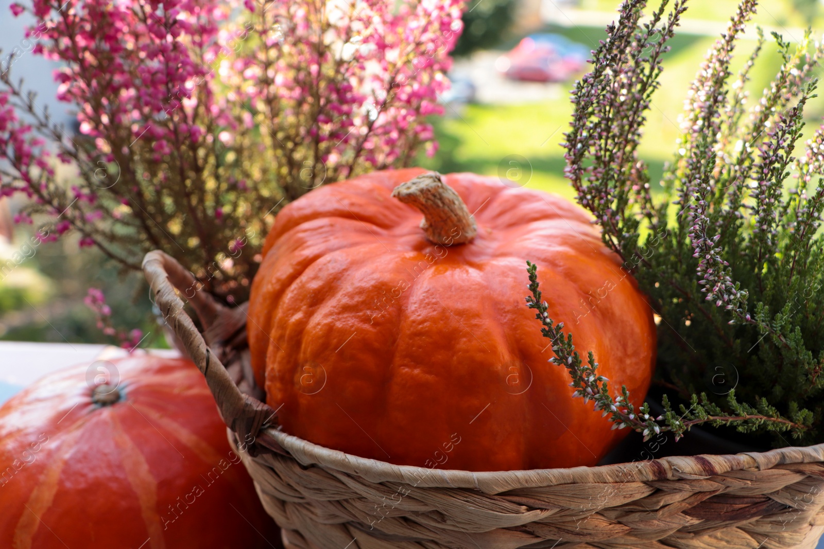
[INFO] the pumpkin stem at [439, 209] measured width: 0.9 in
[INFO] true width of the orange pumpkin at [442, 324]: 7.0 in
[INFO] the heather sprig at [642, 414] width estimate: 0.4 in
[INFO] proximity winner the heather sprig at [642, 414] vs the pumpkin stem at [439, 209]: The heather sprig
